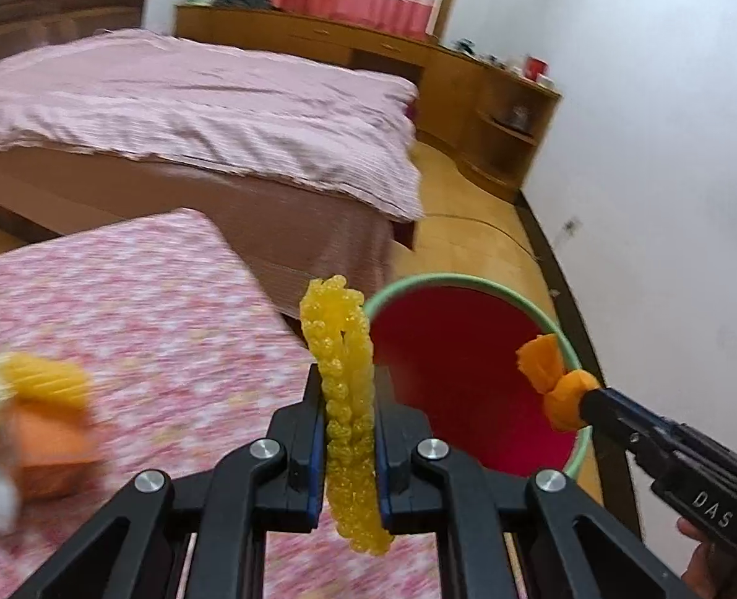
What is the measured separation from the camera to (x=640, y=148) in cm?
109.9

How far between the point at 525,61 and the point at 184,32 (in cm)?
286.6

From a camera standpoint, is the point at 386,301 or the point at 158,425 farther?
the point at 386,301

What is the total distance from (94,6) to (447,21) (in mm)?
2742

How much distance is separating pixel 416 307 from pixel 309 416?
11.97 inches

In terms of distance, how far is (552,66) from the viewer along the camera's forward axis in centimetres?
202.1

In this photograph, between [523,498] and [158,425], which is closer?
[523,498]

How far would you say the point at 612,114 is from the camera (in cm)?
130.5

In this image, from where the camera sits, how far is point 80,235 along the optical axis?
324mm

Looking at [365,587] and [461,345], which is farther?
[461,345]

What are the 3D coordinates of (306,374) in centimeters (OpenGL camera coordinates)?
(-4.6, -5.7, -28.1)

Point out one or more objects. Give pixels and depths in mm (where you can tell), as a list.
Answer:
- yellow foam net sleeve (344, 408)
- wrapper (554, 380): 191 mm
- table (130, 303): 283 mm
- bin (462, 364): 452 mm
- large bed (186, 117): 786 mm

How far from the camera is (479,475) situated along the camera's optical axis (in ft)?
0.23

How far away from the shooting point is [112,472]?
0.18 m

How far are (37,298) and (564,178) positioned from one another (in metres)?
2.05

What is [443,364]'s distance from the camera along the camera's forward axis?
0.46m

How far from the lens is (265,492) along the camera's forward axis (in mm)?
68

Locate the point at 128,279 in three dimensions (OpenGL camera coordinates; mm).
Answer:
(-222, 16, -302)
